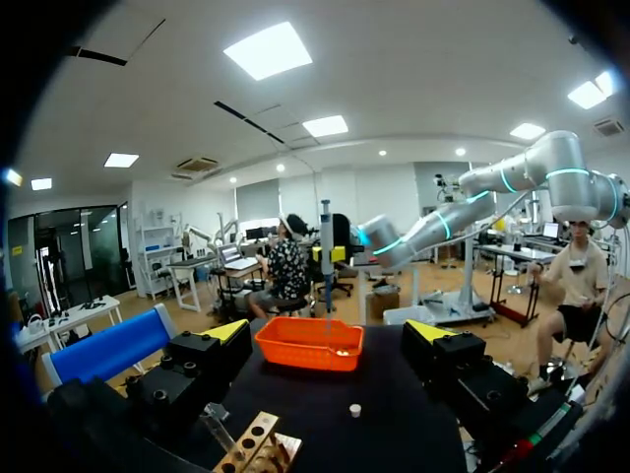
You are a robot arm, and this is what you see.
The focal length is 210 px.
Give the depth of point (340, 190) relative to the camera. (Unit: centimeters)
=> About 519 cm.
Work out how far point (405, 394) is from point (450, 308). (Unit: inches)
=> About 80 in.
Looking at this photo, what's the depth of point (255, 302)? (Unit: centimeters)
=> About 203 cm.
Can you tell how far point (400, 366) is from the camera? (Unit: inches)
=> About 18 in.
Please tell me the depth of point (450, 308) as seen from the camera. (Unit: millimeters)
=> About 1951 mm.
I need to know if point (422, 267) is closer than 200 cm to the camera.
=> No.
